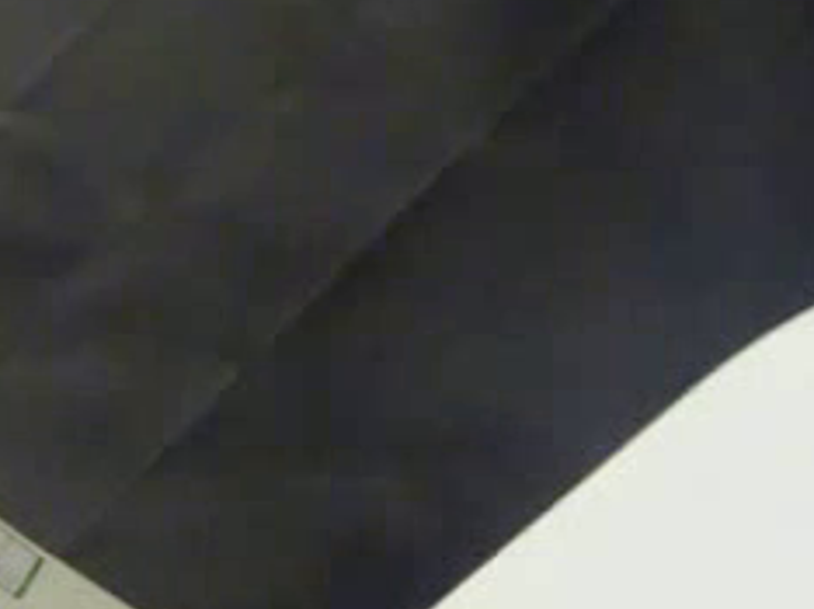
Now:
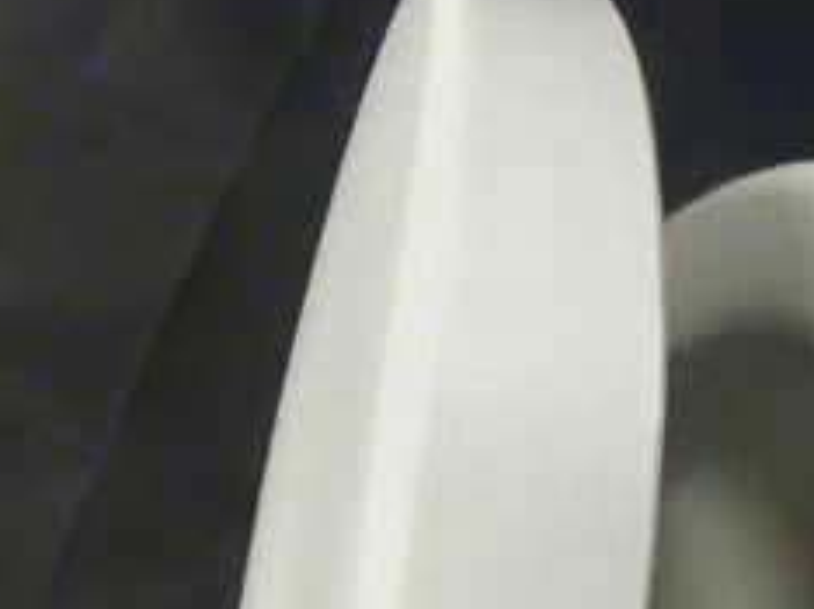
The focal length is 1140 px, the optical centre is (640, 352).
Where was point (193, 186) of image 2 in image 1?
[421, 147]
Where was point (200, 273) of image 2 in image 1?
[397, 227]
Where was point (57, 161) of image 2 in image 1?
[303, 86]
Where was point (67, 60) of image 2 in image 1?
out of view
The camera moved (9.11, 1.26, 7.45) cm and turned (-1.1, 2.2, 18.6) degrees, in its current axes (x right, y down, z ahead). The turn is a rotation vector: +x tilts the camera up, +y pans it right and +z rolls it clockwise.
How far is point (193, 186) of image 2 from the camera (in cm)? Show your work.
Match in image 1: (421, 147)
Lens distortion: too large to triangulate
Depth by eye: about 95.4 cm
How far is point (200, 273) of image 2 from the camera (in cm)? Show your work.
Match in image 1: (397, 227)
Lens distortion: too large to triangulate
Depth by eye: about 97.6 cm
